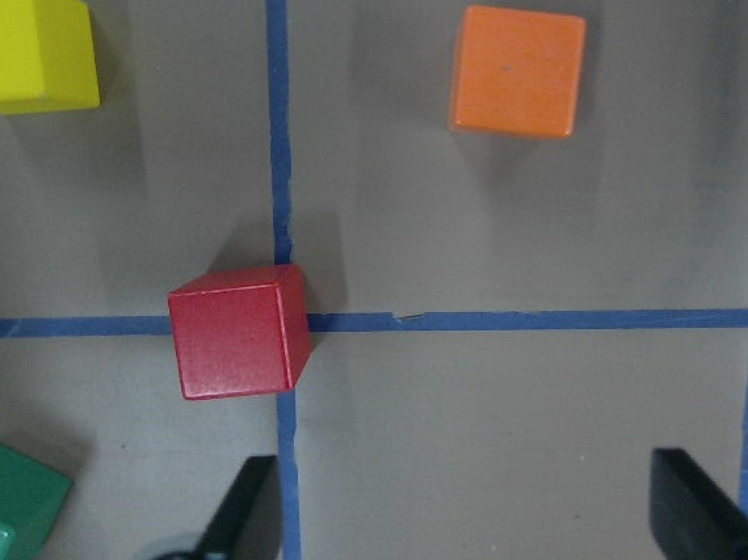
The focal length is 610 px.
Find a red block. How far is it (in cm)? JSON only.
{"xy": [239, 323], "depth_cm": 26.2}
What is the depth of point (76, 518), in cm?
32.3
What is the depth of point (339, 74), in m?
0.30
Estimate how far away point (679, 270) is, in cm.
31.1
